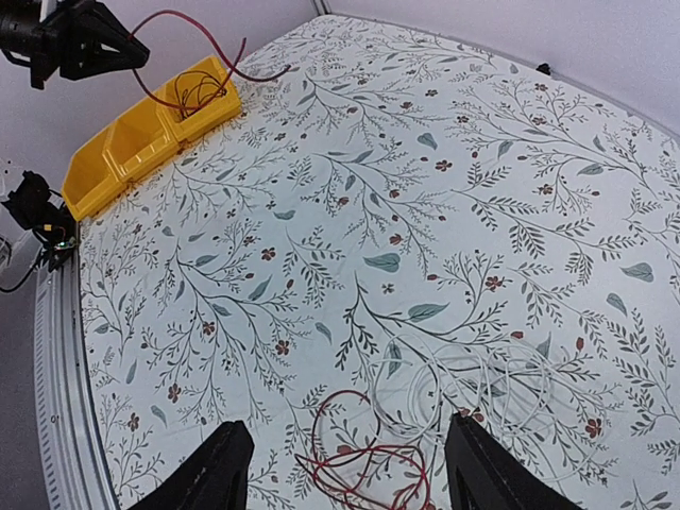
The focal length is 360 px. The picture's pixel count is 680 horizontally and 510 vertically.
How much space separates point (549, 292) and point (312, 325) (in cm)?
19.6

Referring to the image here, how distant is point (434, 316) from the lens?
0.895 ft

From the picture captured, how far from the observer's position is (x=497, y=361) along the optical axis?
237 millimetres

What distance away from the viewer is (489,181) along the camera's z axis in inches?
12.85

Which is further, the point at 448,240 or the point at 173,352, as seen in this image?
the point at 173,352

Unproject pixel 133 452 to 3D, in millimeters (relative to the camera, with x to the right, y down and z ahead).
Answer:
(-205, 196, 279)

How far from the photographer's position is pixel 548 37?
1.243ft

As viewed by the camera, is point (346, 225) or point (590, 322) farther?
point (346, 225)

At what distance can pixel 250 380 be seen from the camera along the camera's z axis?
11.42 inches

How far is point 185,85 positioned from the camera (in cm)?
59.5

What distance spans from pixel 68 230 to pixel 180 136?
0.286 meters

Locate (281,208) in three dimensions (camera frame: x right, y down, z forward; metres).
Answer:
(-0.066, -0.048, 0.394)

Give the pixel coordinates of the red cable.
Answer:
(216, 44)

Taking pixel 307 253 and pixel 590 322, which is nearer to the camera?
pixel 590 322

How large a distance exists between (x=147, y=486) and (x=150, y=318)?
0.186 m

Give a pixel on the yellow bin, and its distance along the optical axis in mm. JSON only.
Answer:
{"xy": [117, 159], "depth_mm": 521}

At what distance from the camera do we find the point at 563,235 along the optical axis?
27.0 centimetres

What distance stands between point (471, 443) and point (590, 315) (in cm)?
21.8

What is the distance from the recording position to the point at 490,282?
272 millimetres
